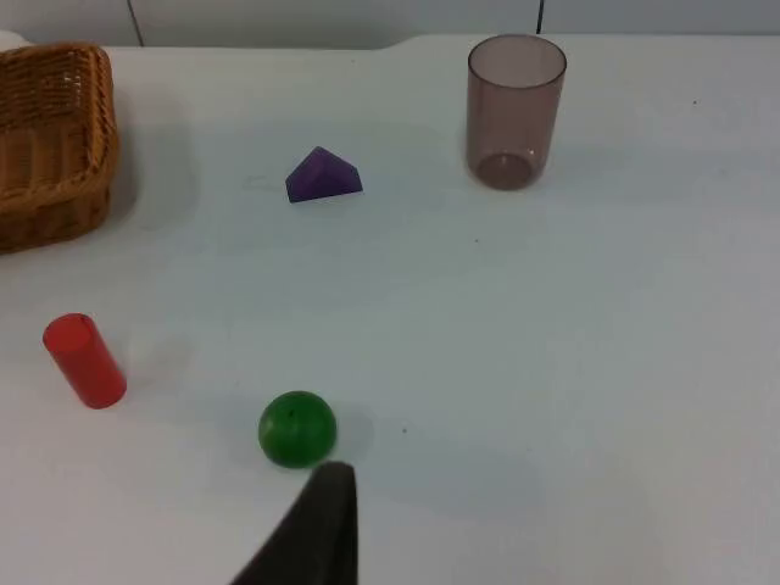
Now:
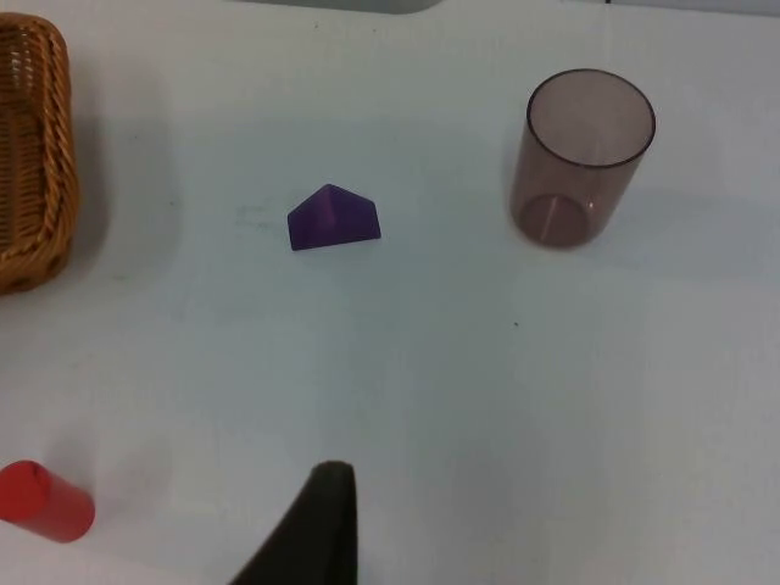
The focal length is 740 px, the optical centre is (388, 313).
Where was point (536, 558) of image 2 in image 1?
[500, 399]
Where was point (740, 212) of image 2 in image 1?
[656, 160]
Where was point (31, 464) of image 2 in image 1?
[80, 315]
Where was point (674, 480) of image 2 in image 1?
[613, 339]
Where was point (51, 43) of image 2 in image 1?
[98, 57]
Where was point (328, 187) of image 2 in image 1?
[317, 149]
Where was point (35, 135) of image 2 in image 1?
[80, 134]
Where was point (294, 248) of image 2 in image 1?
[291, 201]
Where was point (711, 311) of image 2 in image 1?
[636, 225]
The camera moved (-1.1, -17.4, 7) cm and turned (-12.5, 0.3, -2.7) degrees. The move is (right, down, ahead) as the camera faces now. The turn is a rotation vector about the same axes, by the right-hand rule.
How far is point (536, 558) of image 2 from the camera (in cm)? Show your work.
Match in image 1: (500, 399)
Lens distortion: small
Corrected for the turn = (500, 399) rotated by (12.5, -0.3, 2.7) degrees = (495, 242)
Parallax in y = 242 - 558 = -316 px
Pixels from centre = 242 - 313 = -71 px
Depth = (focal length * move down - pixels from centre * move ahead) / parallax = (740 * (-17.4) - (-71) * 7) / (-316) = (-12876 - (-497)) / (-316) = -12379 / (-316) = 39.2 cm
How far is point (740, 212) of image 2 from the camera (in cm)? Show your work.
Match in image 1: (656, 160)
Lens distortion: small
Corrected for the turn = (656, 160) rotated by (12.5, -0.3, 2.7) degrees = (682, -5)
Parallax in y = -5 - 212 = -217 px
Pixels from centre = -5 - 313 = -318 px
Depth = (focal length * move down - pixels from centre * move ahead) / parallax = (740 * (-17.4) - (-318) * 7) / (-217) = (-12876 - (-2226)) / (-217) = -10650 / (-217) = 49.1 cm
